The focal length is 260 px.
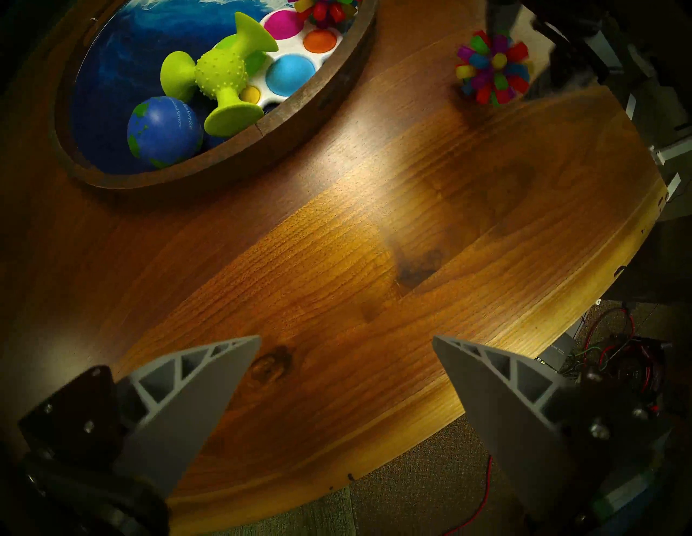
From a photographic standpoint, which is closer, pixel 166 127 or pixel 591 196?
pixel 166 127

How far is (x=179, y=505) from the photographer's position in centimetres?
24.5

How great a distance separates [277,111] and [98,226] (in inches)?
9.59

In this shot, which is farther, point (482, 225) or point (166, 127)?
point (482, 225)

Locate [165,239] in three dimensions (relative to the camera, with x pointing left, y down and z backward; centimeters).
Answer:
(18.2, -3.0, -25.0)

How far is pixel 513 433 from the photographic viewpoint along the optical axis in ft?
0.205

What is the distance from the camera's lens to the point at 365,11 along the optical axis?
0.658 ft

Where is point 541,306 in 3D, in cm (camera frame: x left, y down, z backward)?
(-19.6, 3.7, -24.2)

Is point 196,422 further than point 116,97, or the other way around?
point 116,97

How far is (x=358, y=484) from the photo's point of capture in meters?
0.984

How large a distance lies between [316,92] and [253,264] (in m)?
0.161

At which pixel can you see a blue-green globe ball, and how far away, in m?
[164, 131], 0.183 m

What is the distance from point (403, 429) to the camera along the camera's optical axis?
24.3 centimetres

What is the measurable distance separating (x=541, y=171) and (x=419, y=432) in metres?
0.292

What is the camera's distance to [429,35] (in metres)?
0.249

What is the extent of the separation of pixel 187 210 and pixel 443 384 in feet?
0.998

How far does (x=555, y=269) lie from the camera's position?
24.2cm

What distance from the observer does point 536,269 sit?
9.57 inches
